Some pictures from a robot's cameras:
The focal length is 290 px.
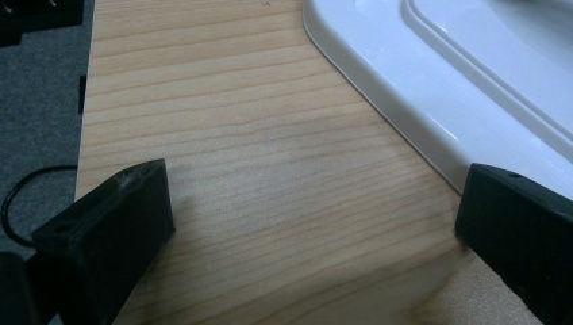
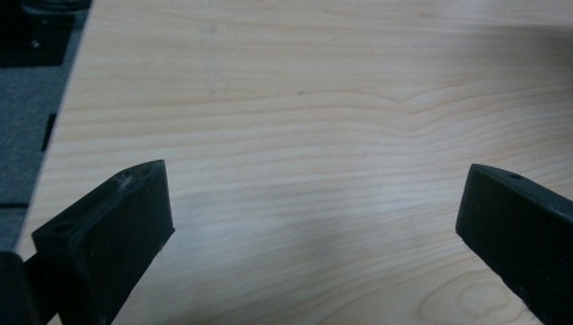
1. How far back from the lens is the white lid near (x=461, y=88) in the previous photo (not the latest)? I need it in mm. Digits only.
116
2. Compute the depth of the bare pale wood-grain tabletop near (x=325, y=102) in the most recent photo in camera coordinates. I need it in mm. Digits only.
188
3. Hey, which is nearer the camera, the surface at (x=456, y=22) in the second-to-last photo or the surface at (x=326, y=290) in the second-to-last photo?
surface at (x=326, y=290) in the second-to-last photo
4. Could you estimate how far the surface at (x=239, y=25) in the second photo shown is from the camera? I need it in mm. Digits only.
227
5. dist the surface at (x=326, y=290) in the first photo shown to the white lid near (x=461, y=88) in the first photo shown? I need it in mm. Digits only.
93
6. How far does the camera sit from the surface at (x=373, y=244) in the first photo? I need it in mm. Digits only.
98
